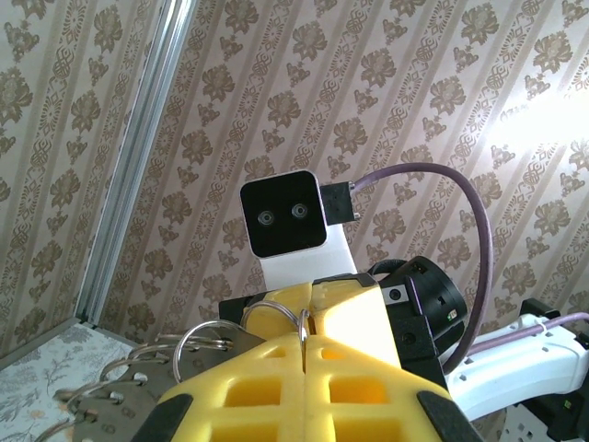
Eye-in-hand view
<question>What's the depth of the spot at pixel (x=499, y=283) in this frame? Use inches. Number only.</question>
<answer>28.4</answer>
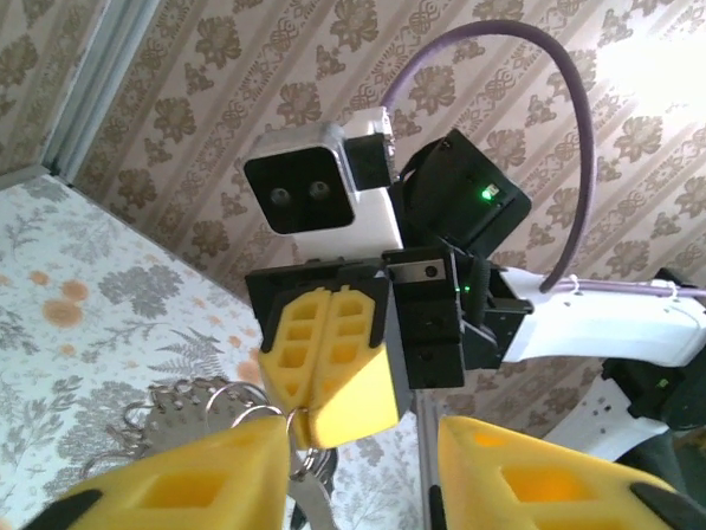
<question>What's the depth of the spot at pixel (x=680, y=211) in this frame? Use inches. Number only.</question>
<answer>27.9</answer>
